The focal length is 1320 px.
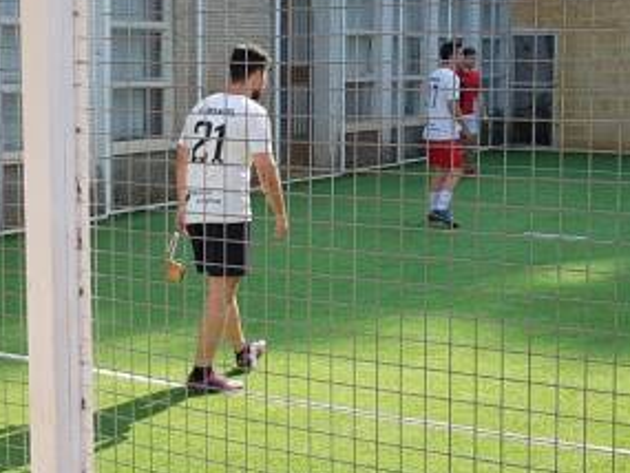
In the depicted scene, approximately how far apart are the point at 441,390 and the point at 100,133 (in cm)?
393

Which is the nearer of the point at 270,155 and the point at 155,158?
the point at 270,155

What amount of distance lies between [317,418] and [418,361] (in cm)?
103

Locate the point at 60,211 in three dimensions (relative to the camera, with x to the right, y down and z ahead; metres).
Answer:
(-0.46, -0.05, 2.40)

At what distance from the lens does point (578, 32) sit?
82.4 inches

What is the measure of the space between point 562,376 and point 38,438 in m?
4.13

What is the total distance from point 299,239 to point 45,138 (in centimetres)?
755

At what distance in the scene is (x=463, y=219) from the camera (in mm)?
12458

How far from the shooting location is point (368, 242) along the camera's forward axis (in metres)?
10.7

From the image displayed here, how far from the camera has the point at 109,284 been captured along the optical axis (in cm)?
775

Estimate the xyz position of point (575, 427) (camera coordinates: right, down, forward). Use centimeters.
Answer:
(105, 77, 537)

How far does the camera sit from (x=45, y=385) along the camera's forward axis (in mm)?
2449

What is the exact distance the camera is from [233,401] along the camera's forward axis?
18.9 feet

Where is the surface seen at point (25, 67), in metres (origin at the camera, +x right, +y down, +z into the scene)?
(-0.53, -0.31, 2.41)

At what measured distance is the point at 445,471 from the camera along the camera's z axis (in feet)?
15.9

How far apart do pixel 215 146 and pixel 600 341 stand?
271cm

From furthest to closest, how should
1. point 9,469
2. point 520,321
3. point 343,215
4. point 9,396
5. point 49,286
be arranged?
point 343,215 → point 520,321 → point 9,396 → point 9,469 → point 49,286

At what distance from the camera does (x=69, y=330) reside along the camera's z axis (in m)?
2.44

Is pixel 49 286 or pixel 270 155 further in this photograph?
pixel 270 155

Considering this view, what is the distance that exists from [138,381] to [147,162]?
427 centimetres

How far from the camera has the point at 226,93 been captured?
4990 mm

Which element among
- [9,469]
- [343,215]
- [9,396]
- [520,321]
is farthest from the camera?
[343,215]

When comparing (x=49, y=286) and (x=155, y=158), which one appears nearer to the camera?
(x=49, y=286)
